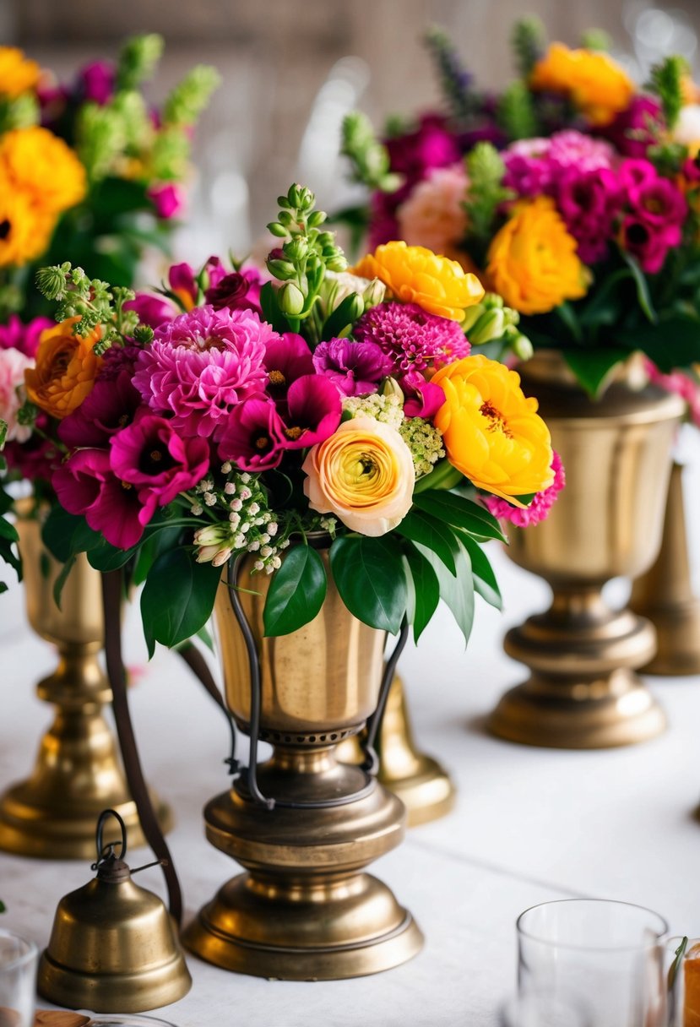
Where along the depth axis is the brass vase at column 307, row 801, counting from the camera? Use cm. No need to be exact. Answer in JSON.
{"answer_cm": 117}

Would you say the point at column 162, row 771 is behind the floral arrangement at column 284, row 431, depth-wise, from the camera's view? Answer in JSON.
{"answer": true}

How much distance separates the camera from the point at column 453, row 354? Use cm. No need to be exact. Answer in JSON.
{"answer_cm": 114}

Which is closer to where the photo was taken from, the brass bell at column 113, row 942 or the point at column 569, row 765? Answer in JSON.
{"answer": "brass bell at column 113, row 942"}

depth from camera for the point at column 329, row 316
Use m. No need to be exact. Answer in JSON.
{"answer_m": 1.15}

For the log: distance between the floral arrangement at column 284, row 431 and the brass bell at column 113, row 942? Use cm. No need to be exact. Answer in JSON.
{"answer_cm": 30}

